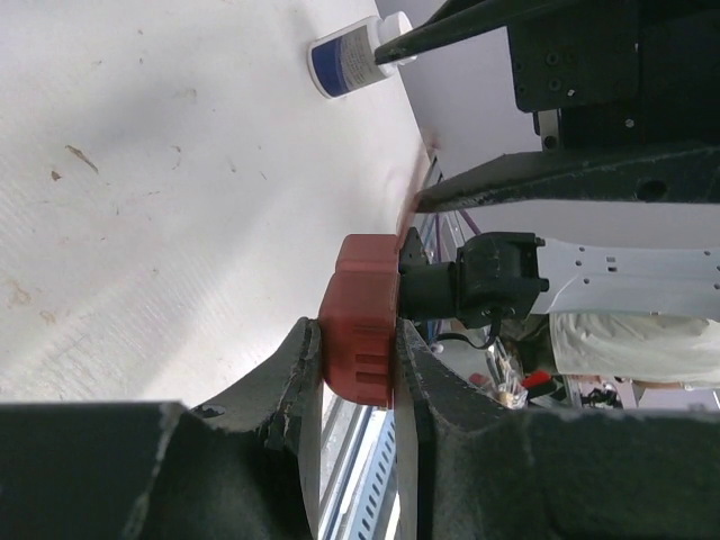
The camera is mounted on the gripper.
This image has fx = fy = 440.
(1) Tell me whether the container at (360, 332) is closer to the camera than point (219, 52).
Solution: yes
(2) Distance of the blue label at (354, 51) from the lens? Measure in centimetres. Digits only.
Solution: 36.6
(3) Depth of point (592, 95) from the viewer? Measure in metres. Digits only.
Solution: 0.169
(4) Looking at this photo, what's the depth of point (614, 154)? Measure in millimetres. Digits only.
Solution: 150
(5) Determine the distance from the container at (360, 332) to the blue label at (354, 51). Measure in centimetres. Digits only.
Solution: 31.4
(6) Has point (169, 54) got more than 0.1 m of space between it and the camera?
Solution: yes
